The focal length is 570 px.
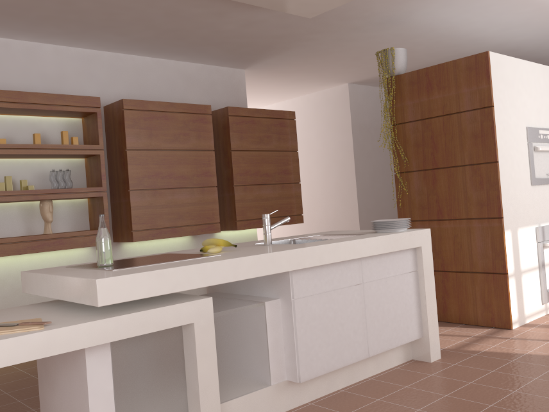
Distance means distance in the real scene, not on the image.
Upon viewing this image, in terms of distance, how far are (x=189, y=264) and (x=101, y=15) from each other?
260 cm

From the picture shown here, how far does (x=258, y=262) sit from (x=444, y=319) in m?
2.42

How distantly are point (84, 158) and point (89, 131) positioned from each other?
24 centimetres

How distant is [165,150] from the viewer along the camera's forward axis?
16.5ft

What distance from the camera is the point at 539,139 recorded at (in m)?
4.50

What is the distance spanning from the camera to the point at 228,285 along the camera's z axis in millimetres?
3150

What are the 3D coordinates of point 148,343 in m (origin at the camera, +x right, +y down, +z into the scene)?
(-0.51, 0.56, 2.34)

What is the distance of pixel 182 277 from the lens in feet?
7.56

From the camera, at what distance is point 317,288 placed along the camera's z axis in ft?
9.41

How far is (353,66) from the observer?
6348 millimetres

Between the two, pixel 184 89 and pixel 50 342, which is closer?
pixel 50 342

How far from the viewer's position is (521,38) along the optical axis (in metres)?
5.68

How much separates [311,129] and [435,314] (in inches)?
183

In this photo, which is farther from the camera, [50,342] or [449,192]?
[449,192]

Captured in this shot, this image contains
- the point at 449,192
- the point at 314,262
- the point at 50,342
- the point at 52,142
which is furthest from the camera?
the point at 52,142

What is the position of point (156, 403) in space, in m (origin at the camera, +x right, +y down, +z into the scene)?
(-0.48, 0.81, 2.35)

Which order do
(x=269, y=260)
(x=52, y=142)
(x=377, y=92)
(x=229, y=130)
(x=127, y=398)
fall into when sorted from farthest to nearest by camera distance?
(x=377, y=92)
(x=229, y=130)
(x=52, y=142)
(x=269, y=260)
(x=127, y=398)

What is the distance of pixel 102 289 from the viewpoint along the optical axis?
6.82 ft

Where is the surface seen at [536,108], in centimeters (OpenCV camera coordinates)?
(210, -78, 453)

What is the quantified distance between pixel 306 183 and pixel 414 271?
454cm

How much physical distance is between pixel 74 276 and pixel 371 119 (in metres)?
5.86

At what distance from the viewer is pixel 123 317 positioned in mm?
2167

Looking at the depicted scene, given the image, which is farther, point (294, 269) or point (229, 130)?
point (229, 130)
